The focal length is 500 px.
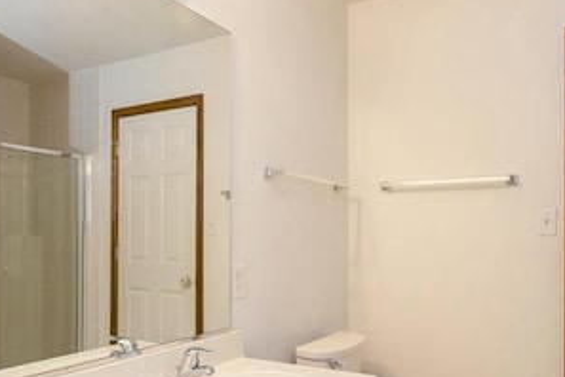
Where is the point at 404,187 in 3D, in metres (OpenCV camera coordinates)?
(0.60, 0.01, 2.43)

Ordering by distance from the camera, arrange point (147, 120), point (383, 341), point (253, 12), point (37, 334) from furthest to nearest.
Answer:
point (383, 341) > point (253, 12) > point (147, 120) > point (37, 334)

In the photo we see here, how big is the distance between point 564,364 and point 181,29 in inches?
78.1

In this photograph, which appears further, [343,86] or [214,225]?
[343,86]

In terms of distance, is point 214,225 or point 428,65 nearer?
point 214,225

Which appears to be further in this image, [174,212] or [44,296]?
[174,212]

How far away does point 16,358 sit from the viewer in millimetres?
1135

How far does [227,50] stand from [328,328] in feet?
4.31

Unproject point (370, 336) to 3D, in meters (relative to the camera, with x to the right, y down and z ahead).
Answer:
(0.46, 0.77, 2.48)

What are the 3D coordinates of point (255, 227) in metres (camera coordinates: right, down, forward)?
(-0.09, 0.16, 1.90)

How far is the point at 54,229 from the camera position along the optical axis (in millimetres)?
1325

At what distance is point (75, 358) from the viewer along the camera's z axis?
125 centimetres

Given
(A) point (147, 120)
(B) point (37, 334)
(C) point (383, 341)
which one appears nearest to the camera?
(B) point (37, 334)

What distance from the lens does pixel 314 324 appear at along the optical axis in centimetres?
222

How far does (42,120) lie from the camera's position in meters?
1.30

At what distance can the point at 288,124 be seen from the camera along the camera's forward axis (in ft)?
6.97

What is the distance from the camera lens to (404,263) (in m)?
2.42

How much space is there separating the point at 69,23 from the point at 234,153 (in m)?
0.65

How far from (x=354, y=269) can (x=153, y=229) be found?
1283mm

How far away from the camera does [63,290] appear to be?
1306 mm

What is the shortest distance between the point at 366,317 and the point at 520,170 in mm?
1021

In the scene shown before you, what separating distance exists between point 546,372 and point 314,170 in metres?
1.35

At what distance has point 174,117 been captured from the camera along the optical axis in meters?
1.66
